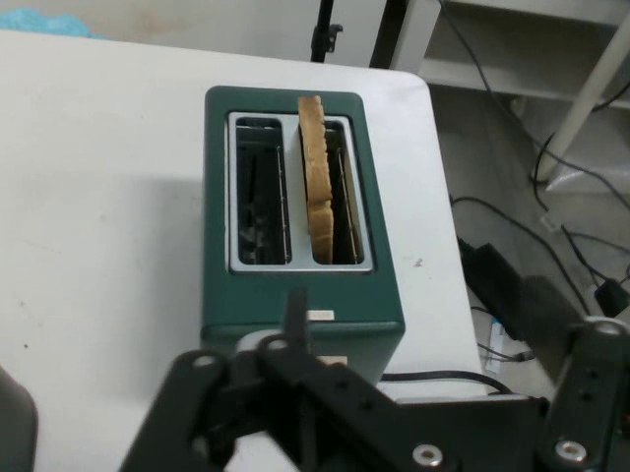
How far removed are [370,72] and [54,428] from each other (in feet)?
1.745

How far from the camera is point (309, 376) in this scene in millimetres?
124

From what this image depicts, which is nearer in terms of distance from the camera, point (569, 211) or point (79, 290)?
point (79, 290)

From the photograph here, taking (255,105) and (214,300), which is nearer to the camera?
(214,300)

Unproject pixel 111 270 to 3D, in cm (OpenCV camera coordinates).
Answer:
(-18.2, 3.2, 53.6)

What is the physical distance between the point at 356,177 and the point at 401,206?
20.7cm

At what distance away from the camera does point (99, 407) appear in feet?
1.527

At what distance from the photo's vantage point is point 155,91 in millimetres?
672

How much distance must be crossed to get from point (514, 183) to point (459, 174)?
0.136m

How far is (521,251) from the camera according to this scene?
1.335m

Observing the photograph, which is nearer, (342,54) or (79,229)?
(79,229)

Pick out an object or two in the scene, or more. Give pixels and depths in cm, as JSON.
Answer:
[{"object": "toaster", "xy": [252, 296], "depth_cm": 36.3}, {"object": "bread", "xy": [317, 178], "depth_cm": 37.5}]

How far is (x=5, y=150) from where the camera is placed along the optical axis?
59.4cm

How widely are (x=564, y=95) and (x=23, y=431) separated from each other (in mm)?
1243

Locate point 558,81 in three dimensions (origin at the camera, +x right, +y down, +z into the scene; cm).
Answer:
(53.9, -34.3, 133.4)

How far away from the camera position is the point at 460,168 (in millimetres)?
1456

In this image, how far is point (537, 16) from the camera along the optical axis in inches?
57.73

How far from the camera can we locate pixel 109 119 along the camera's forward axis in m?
0.638
